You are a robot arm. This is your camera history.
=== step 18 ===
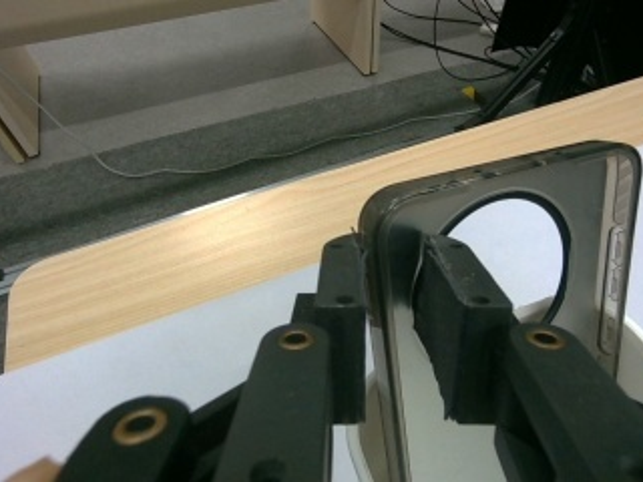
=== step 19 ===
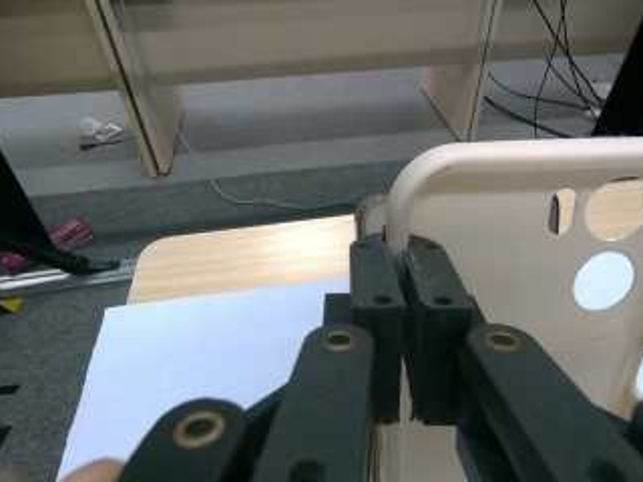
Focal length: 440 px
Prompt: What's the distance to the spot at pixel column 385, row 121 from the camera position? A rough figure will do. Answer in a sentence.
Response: The range from the camera to the spot at pixel column 385, row 121 is 6 feet.

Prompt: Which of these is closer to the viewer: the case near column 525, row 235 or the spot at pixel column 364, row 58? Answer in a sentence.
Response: Of the spot at pixel column 364, row 58 and the case near column 525, row 235, the one nearer the lens is the case near column 525, row 235.

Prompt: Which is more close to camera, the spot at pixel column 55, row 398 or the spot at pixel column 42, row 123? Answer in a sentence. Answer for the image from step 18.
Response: Between the spot at pixel column 42, row 123 and the spot at pixel column 55, row 398, the nearer to the camera turns out to be the spot at pixel column 55, row 398.

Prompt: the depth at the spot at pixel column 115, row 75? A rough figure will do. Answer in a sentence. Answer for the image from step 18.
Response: The range from the camera to the spot at pixel column 115, row 75 is 6 feet.

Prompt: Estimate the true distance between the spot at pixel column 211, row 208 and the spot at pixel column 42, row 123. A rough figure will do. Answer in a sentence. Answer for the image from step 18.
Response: The distance separating the spot at pixel column 211, row 208 and the spot at pixel column 42, row 123 is roughly 5 feet.

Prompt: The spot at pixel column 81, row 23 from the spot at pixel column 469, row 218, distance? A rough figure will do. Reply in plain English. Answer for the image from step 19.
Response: Straight-line distance, the spot at pixel column 81, row 23 to the spot at pixel column 469, row 218: 5 feet.

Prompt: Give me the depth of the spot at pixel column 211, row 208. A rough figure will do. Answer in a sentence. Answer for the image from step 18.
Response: The spot at pixel column 211, row 208 appears at a camera distance of 1 foot.

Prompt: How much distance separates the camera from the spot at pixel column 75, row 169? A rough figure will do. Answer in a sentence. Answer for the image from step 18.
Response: From where the picture was taken, the spot at pixel column 75, row 169 is about 5 feet away.

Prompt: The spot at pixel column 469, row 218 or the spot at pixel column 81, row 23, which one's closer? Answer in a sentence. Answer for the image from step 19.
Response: Comparing how far the spot at pixel column 81, row 23 and the spot at pixel column 469, row 218 are from the camera, the nearer is the spot at pixel column 469, row 218.

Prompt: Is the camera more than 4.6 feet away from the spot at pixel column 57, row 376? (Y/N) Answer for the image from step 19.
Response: N.

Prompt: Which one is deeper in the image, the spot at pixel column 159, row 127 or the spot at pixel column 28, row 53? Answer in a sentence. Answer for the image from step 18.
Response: When the spot at pixel column 28, row 53 and the spot at pixel column 159, row 127 are compared by camera distance, the farther is the spot at pixel column 28, row 53.

